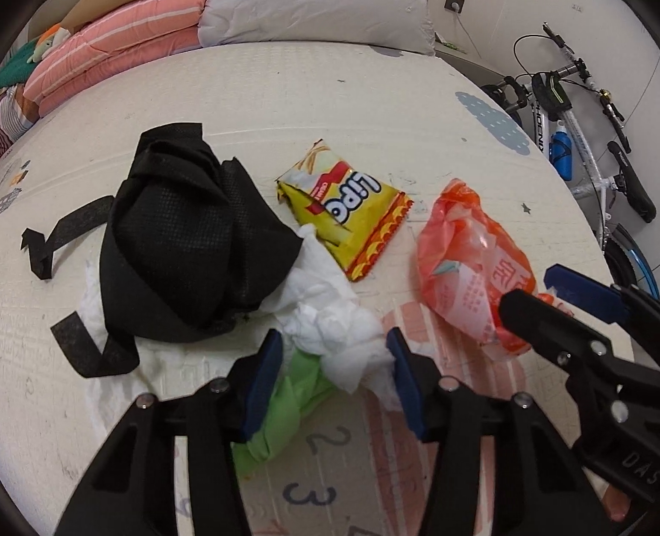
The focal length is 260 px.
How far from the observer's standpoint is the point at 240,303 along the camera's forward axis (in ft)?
0.314

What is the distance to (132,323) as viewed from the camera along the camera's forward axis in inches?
3.15

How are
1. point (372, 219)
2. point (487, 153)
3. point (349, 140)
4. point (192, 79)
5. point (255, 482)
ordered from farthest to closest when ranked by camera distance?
point (192, 79)
point (487, 153)
point (349, 140)
point (372, 219)
point (255, 482)

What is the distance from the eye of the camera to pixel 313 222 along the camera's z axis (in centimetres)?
14.4

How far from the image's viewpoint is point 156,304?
73mm

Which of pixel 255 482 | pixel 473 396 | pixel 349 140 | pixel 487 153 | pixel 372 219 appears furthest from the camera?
pixel 487 153

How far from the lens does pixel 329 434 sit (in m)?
0.107

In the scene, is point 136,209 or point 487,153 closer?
point 136,209

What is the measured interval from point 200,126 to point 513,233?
24.2 cm

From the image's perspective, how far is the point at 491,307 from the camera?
9.9 centimetres

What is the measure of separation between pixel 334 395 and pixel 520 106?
0.948 m

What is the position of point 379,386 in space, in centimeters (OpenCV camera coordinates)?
(2.1, 5.0, 10.2)

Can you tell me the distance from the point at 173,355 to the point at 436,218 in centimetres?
15.4

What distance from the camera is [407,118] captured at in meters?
0.237

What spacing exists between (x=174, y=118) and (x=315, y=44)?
0.332 meters

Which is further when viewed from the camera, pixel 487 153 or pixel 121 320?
pixel 487 153

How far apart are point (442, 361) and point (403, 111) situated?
0.833ft

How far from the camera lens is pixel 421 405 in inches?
2.72

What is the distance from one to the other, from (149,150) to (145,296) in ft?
0.158

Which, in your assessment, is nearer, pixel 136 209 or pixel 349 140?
pixel 136 209

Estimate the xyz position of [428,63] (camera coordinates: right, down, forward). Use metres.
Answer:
(0.194, -0.410, 0.379)

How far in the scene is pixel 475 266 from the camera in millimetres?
105

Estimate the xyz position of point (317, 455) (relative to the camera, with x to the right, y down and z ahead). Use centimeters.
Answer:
(-0.6, 8.9, 10.1)
